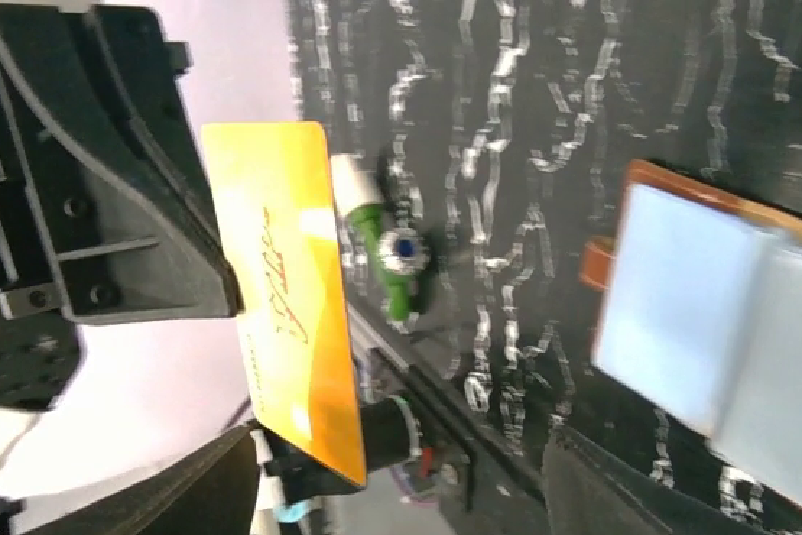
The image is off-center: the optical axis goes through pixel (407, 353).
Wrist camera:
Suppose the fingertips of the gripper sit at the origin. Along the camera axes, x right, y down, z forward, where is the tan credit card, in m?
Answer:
(-0.029, -0.063, -0.008)
